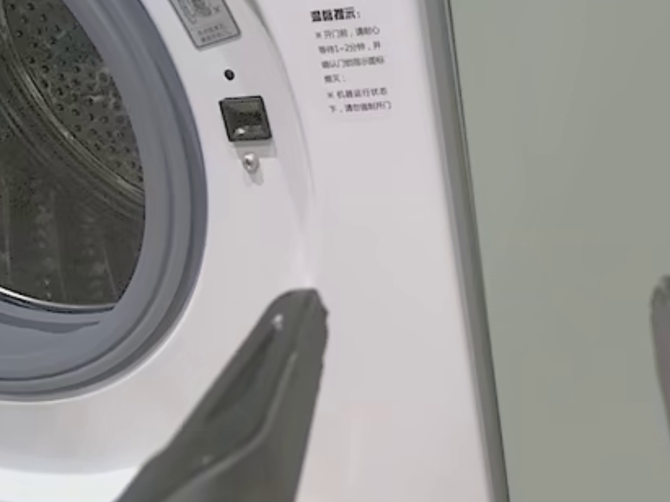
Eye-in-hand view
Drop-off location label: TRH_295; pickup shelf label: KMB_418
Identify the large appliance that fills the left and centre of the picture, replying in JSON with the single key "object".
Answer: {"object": "washing machine"}
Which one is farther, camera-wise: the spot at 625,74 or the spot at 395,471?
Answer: That would be the spot at 395,471.
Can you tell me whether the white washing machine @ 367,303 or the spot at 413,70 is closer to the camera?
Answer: The spot at 413,70 is closer to the camera.
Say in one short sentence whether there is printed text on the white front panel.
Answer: Yes, there is printed text on the white front panel.
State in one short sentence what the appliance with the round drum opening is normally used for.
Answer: It is normally used for washing clothes.
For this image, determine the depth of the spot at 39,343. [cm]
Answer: 54.8cm.
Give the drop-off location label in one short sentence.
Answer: The drop-off location label is TRH_295.
